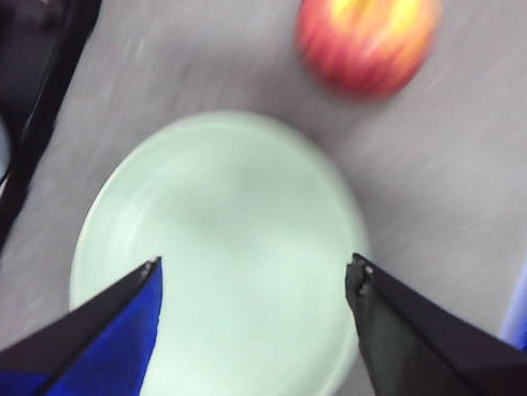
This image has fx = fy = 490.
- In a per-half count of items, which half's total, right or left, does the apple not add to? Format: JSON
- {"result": "left"}
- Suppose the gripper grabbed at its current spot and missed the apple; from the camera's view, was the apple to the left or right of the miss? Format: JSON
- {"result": "right"}
